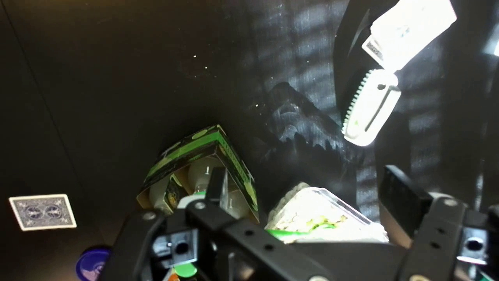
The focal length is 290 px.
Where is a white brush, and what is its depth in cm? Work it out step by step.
Location: (372, 107)
Edges: (352, 142), (389, 72)
Apparent size = sqrt((389 - 352)**2 + (142 - 72)**2) = 79 px
True size ~ 10.9 cm
Depth = focal length * true size / apparent size = 290 * 10.9 / 79 = 40.0 cm
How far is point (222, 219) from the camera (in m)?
0.104
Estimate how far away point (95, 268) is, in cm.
52.0
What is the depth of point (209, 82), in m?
0.404
